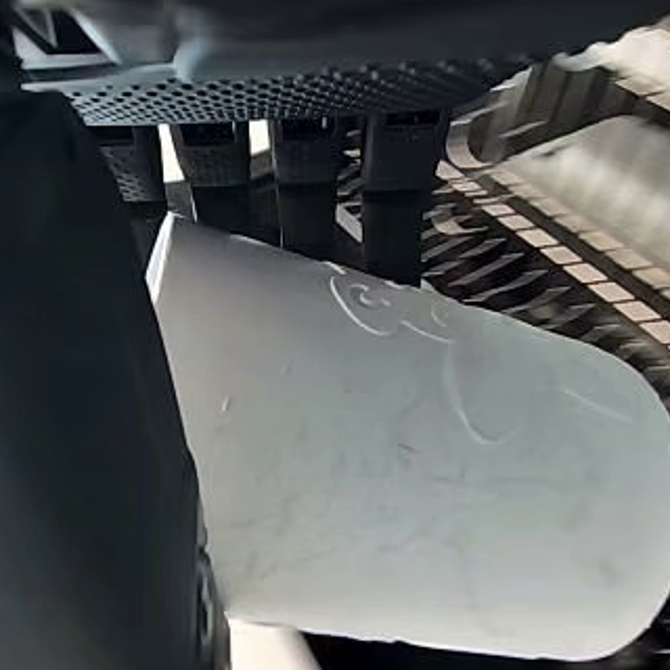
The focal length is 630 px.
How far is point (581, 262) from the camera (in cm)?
47.3
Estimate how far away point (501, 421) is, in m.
0.106
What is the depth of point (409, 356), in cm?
10.5
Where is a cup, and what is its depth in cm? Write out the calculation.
Position in the image: (432, 470)
Edge pixels: (355, 636), (449, 299)
Size in the image = √((449 - 355)² + (636 - 299)²) = 350 px
Physical size ≈ 5.8 cm
Depth = focal length × physical size / size in the image = 630 × 5.8 / 350 = 10.4 cm
